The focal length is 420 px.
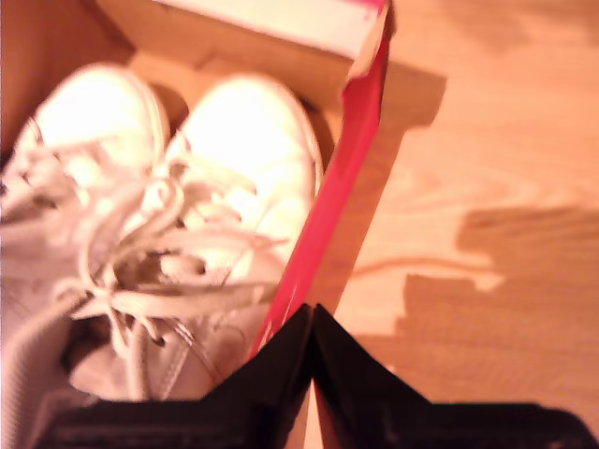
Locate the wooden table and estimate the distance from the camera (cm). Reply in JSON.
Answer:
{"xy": [496, 140], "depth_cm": 26.5}

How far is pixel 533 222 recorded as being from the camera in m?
0.248

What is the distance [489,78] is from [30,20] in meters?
0.279

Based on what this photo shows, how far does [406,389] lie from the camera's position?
0.273 ft

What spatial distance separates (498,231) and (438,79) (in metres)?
0.108

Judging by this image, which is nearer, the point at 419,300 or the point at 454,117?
the point at 419,300

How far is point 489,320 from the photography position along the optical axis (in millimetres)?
235

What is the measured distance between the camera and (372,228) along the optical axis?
0.257 metres

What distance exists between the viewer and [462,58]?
28.4 centimetres

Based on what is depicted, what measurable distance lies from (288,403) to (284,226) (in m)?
0.146

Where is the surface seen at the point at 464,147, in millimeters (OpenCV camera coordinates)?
(99, -48, 266)

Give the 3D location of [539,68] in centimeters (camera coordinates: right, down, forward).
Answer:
(15.1, -10.0, 27.5)

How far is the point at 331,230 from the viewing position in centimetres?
25.0

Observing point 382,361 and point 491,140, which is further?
point 491,140

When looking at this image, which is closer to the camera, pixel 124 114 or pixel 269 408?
pixel 269 408

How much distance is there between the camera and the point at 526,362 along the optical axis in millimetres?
227

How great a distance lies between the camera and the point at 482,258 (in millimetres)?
245

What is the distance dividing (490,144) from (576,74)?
74mm
